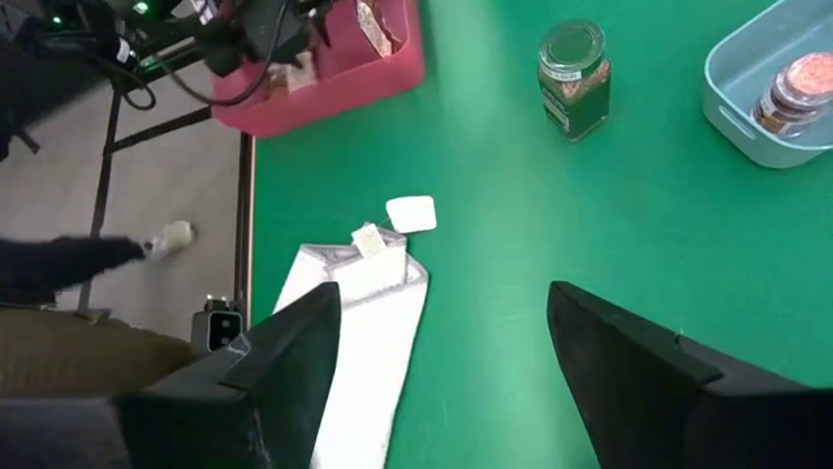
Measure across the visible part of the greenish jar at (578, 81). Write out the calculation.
Real span: about 5.2 cm
Edge pixels: (539, 81), (609, 81)
Apparent span = 609 - 539 = 70 px
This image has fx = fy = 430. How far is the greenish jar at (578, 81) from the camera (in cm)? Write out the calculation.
Depth = focal length * real span / apparent span = 430 * 5.2 / 70 = 31.9 cm
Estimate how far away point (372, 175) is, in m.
0.47
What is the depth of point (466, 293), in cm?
39.4
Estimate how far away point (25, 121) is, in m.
2.37
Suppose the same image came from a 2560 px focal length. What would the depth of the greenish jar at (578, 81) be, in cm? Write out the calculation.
Depth = focal length * real span / apparent span = 2560 * 5.2 / 70 = 190.2 cm
